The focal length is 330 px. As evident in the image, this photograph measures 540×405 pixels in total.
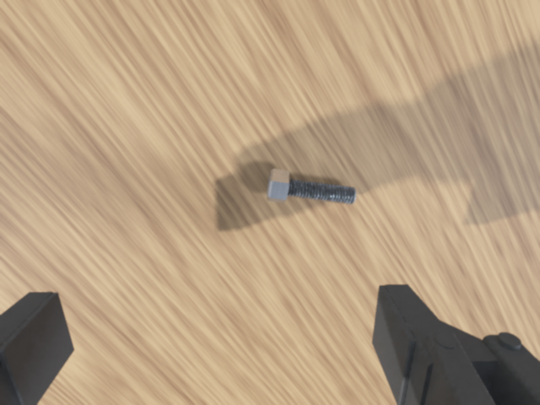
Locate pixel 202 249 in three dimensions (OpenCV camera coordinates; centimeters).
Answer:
(-3.2, 2.2, 15.6)

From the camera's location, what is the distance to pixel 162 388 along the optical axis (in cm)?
18.4

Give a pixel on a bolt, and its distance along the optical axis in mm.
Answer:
[306,189], 137 mm

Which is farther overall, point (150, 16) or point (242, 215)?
point (242, 215)

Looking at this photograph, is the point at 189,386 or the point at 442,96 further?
the point at 189,386

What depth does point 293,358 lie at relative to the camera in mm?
179

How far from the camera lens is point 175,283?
0.162 meters

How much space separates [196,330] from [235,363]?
3.0cm

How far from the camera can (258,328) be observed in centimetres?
17.2

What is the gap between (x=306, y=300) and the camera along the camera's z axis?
16.7cm

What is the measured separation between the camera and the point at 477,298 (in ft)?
0.555

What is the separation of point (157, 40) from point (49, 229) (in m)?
0.097

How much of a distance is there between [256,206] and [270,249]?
0.074 feet

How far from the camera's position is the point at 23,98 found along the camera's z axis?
0.432 feet

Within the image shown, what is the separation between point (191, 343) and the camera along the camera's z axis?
17.4 centimetres

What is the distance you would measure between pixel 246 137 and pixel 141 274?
0.274ft

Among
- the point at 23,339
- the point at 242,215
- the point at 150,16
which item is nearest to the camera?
the point at 23,339

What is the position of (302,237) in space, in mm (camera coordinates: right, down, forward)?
(15, 16, 155)
